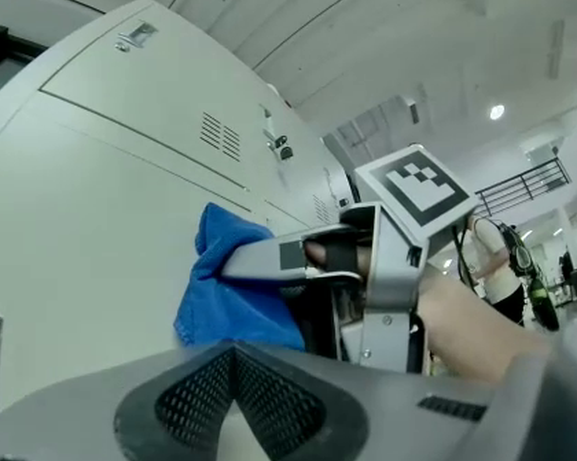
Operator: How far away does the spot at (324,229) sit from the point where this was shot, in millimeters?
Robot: approximately 137 mm
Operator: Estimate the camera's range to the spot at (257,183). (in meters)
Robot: approximately 0.295 m
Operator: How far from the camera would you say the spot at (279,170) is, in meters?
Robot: approximately 0.372 m
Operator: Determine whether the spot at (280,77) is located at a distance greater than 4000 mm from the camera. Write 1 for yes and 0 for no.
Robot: 0
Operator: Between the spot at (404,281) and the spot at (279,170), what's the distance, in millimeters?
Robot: approximately 306 mm
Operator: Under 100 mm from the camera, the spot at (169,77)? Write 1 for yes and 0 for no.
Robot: 0
